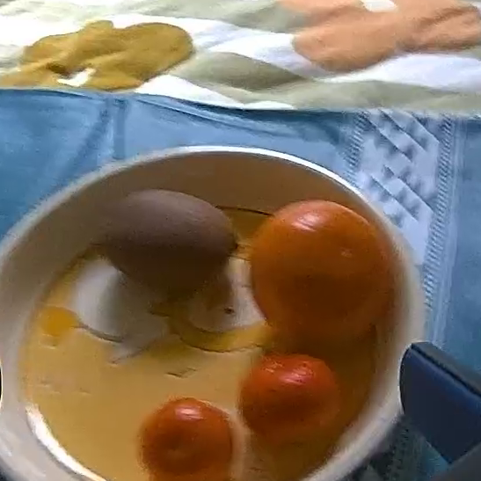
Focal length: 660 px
Prompt: For a two-finger grasp, how wide is the big orange @ [320, 263]? Reply in plain English.
Response: About 5.9 centimetres.

Prompt: Please identify which of the bowl and the big orange @ [320, 263] is nearest the camera. Reply in plain English.
Response: The big orange is in front.

Prompt: What's the straight distance from the big orange @ [320, 263] over to the bowl @ [56, 231]? Reply in plain English.
Response: approx 14.3 centimetres

